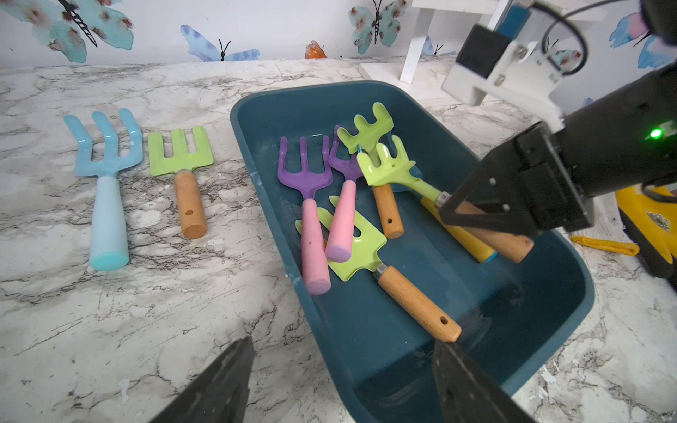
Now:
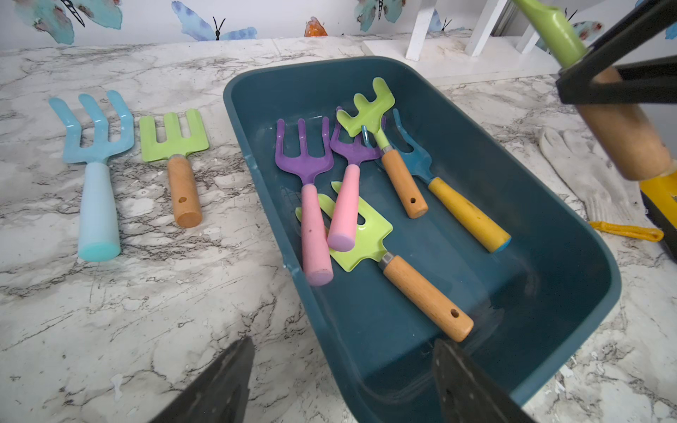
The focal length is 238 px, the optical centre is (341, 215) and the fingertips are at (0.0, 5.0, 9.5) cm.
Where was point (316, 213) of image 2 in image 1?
[316, 226]
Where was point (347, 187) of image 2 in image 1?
[344, 201]
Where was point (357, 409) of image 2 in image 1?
[355, 410]
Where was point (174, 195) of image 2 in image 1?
[181, 208]
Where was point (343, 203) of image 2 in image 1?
[340, 216]
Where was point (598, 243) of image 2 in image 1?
[573, 256]
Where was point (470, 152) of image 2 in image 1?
[459, 170]
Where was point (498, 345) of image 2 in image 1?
[485, 351]
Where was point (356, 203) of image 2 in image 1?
[353, 216]
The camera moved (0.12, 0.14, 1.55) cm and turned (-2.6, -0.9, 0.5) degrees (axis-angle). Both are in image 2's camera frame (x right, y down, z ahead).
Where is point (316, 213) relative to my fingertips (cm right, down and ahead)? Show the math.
Match in image 1: (316, 226)
Lens distortion: small
With the camera's turn undone = (316, 226) rotated by (2.6, 0.9, -0.5) degrees = (320, 215)
Disparity in x = 320 - 316 = 4 px, too small to triangulate
Depth ≈ 22.3 cm
Right of the camera = (x - centre x) * depth / focal length = (316 - 341) * 22.3 / 238 = -2.3 cm
Down from the camera = (y - centre y) * depth / focal length = (213 - 215) * 22.3 / 238 = -0.2 cm
Offset = (right, down, depth) - fingertips = (-2.3, -0.2, 22.3) - (0.0, 5.0, 9.5) = (-2.3, -5.2, 12.8) cm
Between the fingers? no
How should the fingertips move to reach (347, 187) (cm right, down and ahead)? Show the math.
Match in image 1: (344, 201)
Lens distortion: small
With the camera's turn undone = (344, 201) rotated by (2.6, 0.9, -0.5) degrees = (348, 190)
Disparity in y = 190 - 187 = 3 px, too small to triangulate
Depth ≈ 23.8 cm
Right of the camera ≈ 0.5 cm
Down from the camera ≈ -2.6 cm
Offset = (right, down, depth) - fingertips = (0.5, -2.6, 23.8) - (0.0, 5.0, 9.5) = (0.5, -7.6, 14.3) cm
Between the fingers? no
